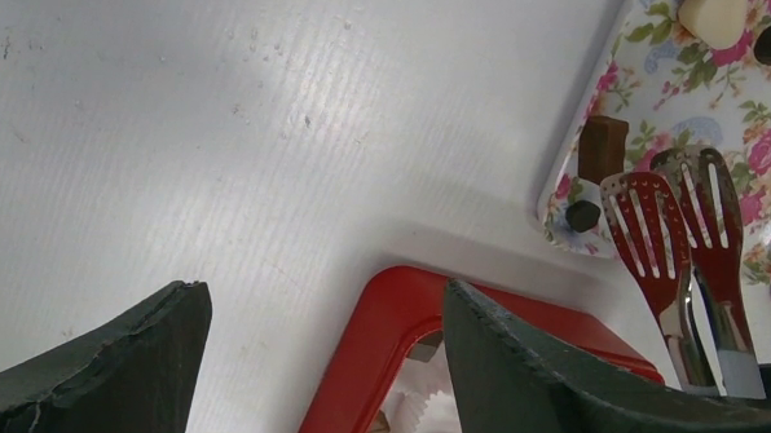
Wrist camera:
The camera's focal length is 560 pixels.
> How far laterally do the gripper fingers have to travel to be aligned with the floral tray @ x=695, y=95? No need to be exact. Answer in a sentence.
The horizontal offset in the image from the tool tip to the floral tray @ x=695, y=95 is 0.21 m to the right.
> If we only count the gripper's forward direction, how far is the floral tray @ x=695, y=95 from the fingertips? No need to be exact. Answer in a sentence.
The axial distance from the jaws to the floral tray @ x=695, y=95 is 0.18 m.
